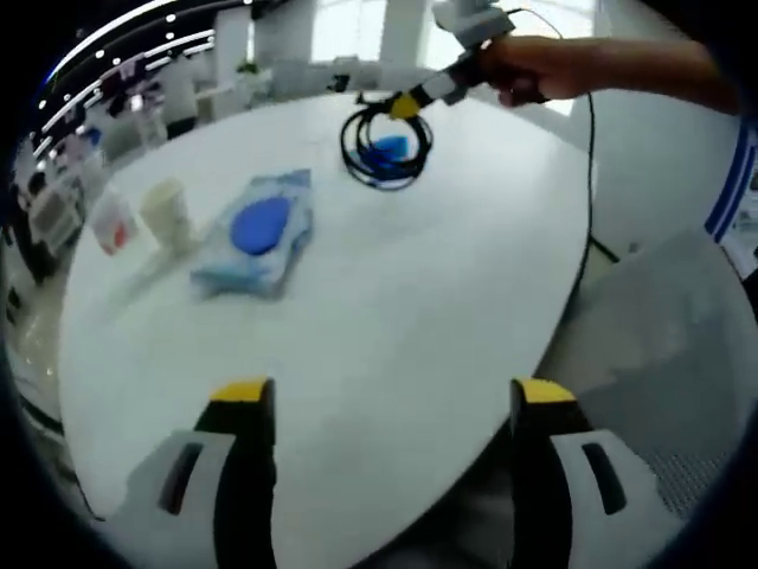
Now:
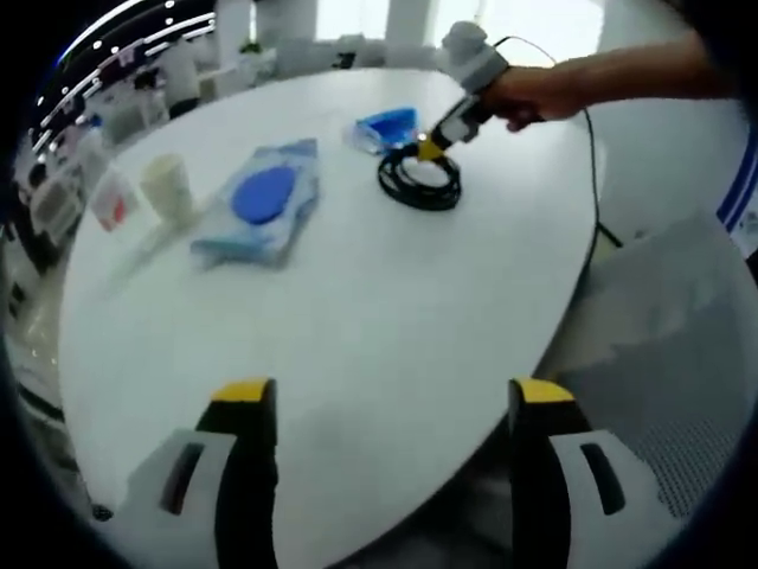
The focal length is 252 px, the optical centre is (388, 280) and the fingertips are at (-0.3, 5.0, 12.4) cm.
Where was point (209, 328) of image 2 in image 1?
[208, 356]
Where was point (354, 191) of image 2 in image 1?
[348, 221]
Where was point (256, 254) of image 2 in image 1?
[253, 285]
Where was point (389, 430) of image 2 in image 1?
[387, 444]
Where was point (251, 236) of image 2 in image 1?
[248, 267]
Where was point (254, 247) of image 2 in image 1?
[250, 278]
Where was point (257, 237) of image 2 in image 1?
[254, 269]
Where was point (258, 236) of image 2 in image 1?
[255, 267]
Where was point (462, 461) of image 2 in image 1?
[463, 470]
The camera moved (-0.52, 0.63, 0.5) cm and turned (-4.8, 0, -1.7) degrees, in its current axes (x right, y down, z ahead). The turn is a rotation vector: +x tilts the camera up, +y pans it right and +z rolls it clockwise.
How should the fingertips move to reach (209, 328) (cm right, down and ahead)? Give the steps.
Match in image 1: (208, 356)
Lens distortion: too large to triangulate
Depth by eye ≈ 16.9 cm
Right of the camera ≈ -15.1 cm
Down from the camera ≈ 4.1 cm
Offset = (right, down, depth) − fingertips = (-15.1, 4.1, 16.9) − (-0.3, 5.0, 12.4) = (-14.8, -0.9, 4.5) cm
Between the fingers? no
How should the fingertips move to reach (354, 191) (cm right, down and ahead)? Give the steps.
Match in image 1: (348, 221)
Lens distortion: small
Without the rotation = (348, 221) rotated by (4.8, 0, 1.7) degrees = (349, 197)
Shift in y = 197 − 191 = 6 px, too small to triangulate
Depth by eye ≈ 28.6 cm
Right of the camera ≈ -4.0 cm
Down from the camera ≈ -10.6 cm
Offset = (right, down, depth) − fingertips = (-4.0, -10.6, 28.6) − (-0.3, 5.0, 12.4) = (-3.7, -15.6, 16.2) cm
Between the fingers? no
